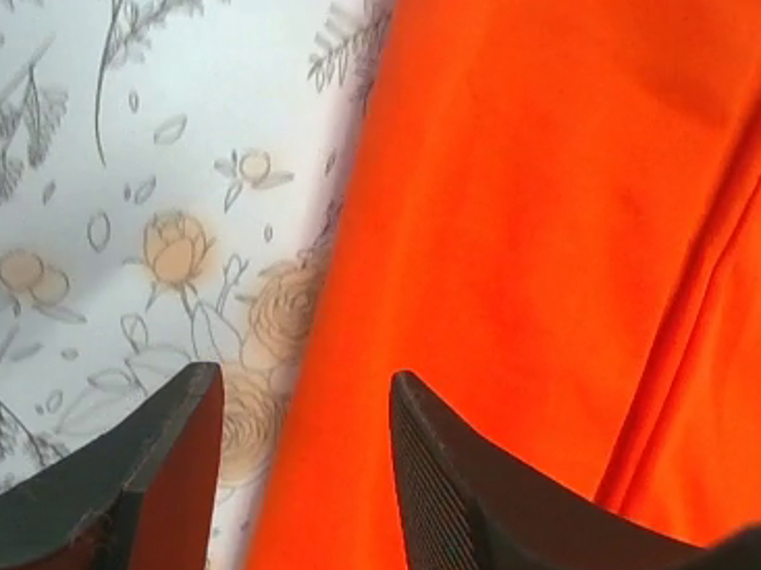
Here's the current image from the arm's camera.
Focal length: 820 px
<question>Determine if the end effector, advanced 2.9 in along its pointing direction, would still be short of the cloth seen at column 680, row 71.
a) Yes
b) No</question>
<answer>a) Yes</answer>
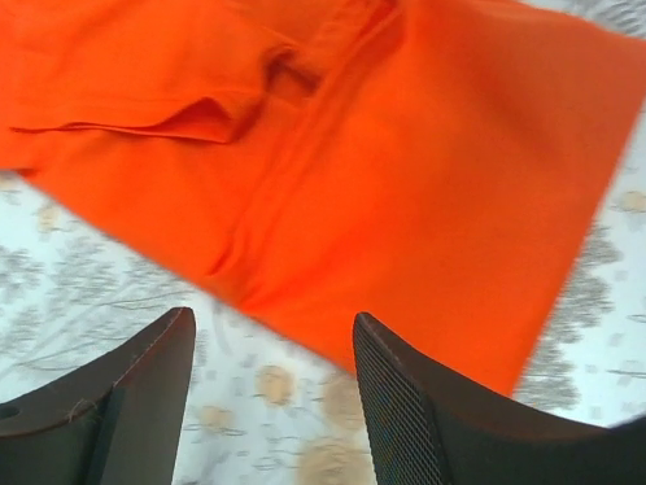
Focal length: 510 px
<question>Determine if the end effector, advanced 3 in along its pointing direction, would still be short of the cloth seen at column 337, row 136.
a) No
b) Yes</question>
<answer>b) Yes</answer>
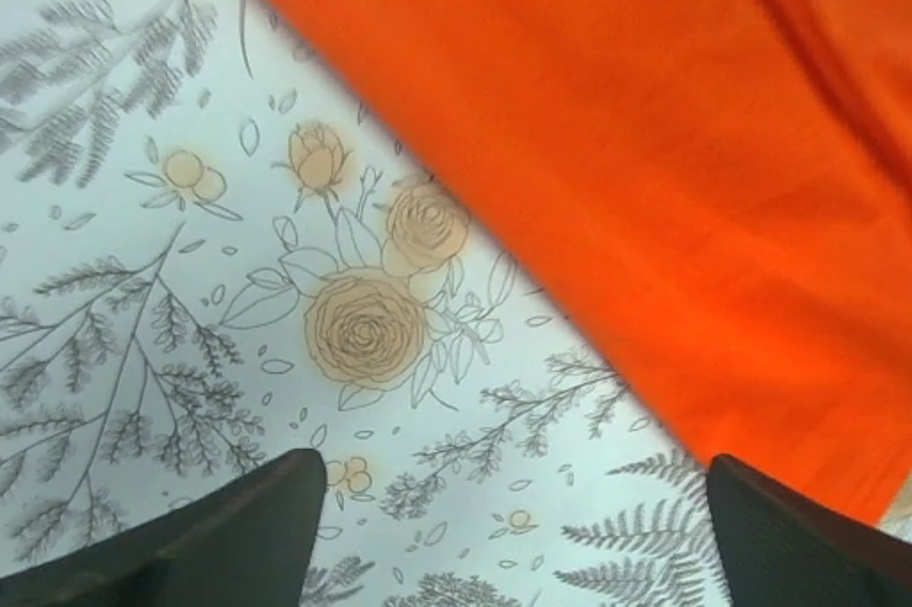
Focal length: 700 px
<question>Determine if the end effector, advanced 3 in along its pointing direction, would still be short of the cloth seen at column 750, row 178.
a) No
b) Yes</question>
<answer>b) Yes</answer>
